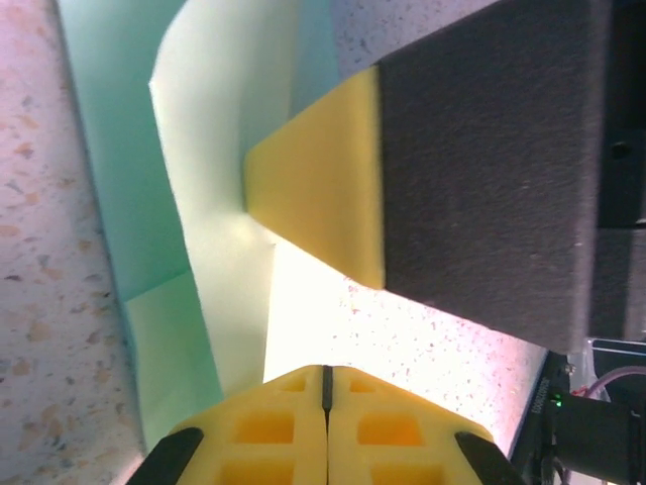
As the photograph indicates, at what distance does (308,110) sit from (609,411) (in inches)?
15.09

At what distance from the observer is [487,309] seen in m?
0.063

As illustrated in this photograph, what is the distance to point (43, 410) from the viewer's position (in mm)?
75

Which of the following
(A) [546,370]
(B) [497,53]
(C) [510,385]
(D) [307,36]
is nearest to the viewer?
(B) [497,53]

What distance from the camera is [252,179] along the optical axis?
0.101 metres

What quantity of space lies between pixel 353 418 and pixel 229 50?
3.92 inches

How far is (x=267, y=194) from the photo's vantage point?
9.1 cm

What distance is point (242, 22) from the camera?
0.113 metres

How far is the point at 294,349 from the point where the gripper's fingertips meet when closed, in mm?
35

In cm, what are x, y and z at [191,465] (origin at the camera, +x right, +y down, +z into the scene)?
(-1.8, 3.1, 5.4)

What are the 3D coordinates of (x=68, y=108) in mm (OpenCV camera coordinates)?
(-52, -27, 79)

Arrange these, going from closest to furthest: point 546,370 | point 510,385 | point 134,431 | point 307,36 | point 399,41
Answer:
point 134,431 → point 307,36 → point 399,41 → point 510,385 → point 546,370

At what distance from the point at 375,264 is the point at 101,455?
0.236 feet

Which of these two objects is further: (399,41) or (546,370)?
(546,370)

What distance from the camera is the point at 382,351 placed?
0.165m

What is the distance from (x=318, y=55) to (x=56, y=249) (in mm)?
105

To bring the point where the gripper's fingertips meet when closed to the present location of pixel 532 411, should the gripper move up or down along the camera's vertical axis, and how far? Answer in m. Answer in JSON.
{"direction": "down", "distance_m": 0.113}

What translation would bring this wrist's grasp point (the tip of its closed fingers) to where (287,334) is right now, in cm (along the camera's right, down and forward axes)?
(-1.3, -0.5, 3.1)

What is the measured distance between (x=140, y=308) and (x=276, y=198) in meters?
0.040

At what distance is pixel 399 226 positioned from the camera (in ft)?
0.206

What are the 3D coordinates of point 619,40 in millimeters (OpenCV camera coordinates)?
(50, -34, 66)

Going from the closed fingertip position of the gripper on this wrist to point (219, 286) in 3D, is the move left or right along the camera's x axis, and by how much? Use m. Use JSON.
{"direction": "left", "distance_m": 0.029}

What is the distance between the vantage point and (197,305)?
0.101m

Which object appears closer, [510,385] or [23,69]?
[23,69]

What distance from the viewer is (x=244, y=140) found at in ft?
0.371

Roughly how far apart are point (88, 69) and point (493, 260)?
3.47 inches

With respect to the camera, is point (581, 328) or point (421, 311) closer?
point (581, 328)
